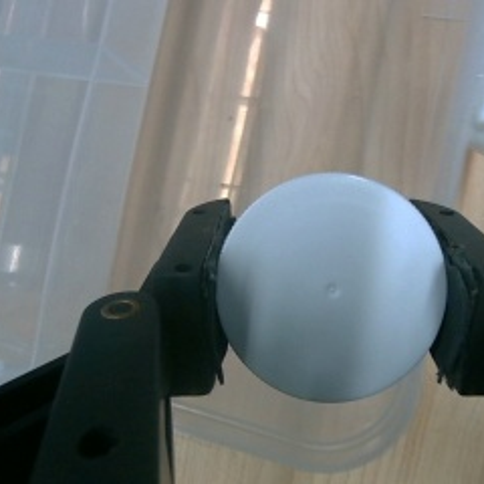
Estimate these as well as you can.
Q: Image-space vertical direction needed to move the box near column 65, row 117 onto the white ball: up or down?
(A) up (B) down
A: B
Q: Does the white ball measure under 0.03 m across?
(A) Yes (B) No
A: B
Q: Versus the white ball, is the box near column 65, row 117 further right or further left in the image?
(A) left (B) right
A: A
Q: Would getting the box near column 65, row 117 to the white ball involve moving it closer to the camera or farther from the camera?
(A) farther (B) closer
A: B
